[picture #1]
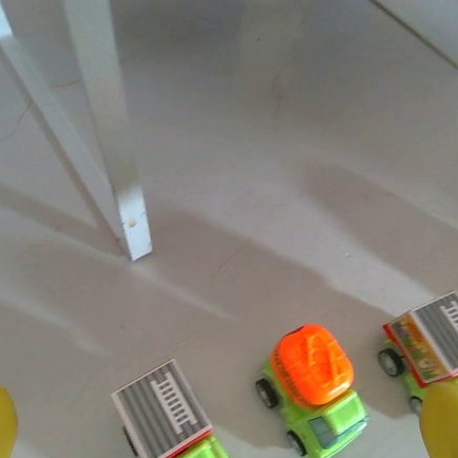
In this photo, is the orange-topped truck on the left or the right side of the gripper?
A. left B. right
B
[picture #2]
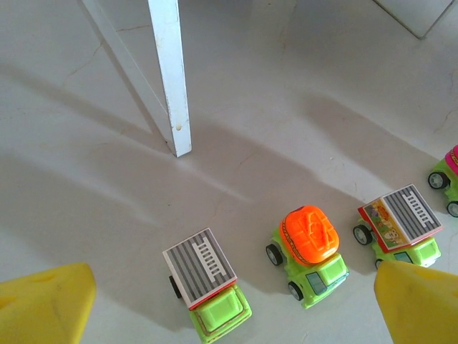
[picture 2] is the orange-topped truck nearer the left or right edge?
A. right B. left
A
